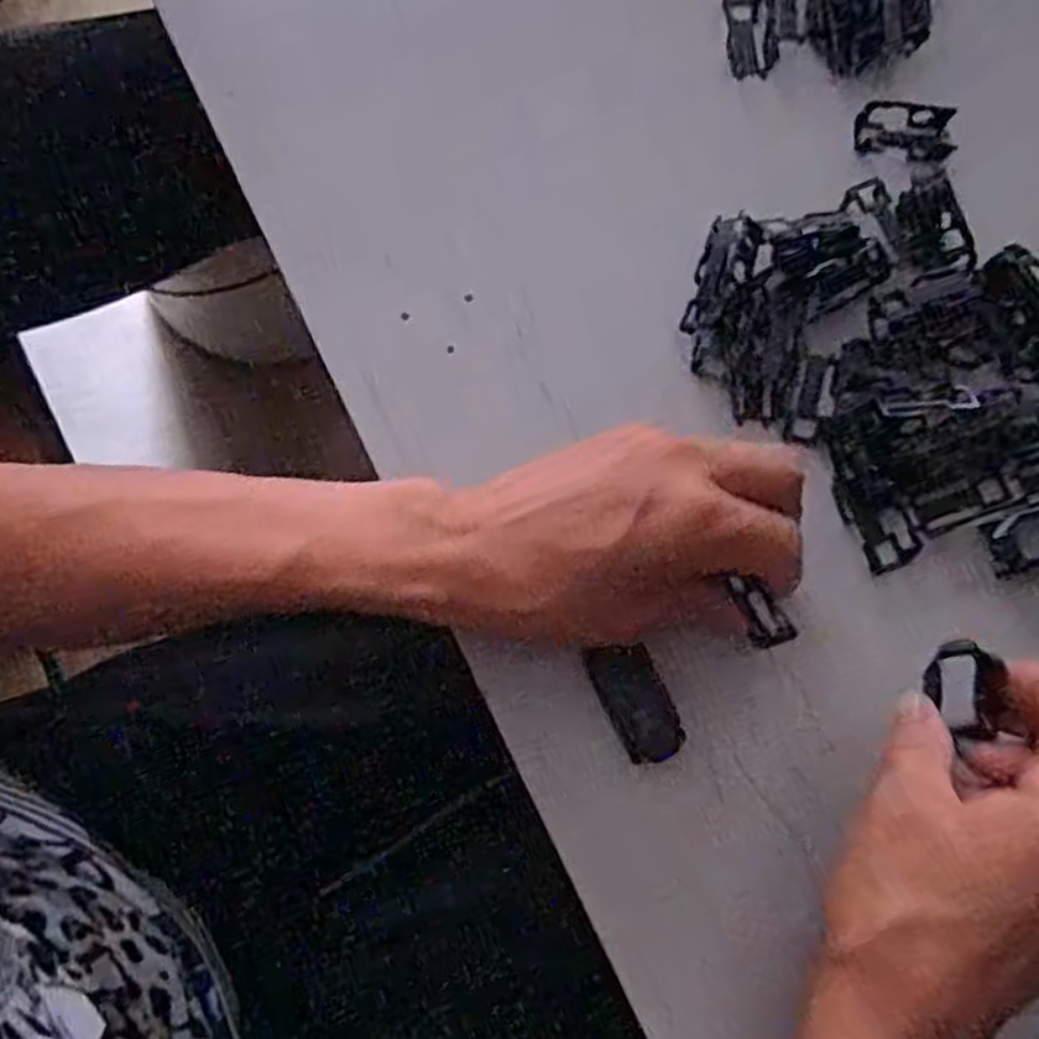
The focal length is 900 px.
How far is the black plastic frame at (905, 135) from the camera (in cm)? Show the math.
Edges: (853, 136), (956, 147)
Physical size ~ 4.4 cm
Apparent size = sqrt((956 - 853)**2 + (147 - 136)**2) = 104 px
Distance from the camera = focal length * physical size / apparent size = 900 * 4.4 / 104 = 38.1 cm
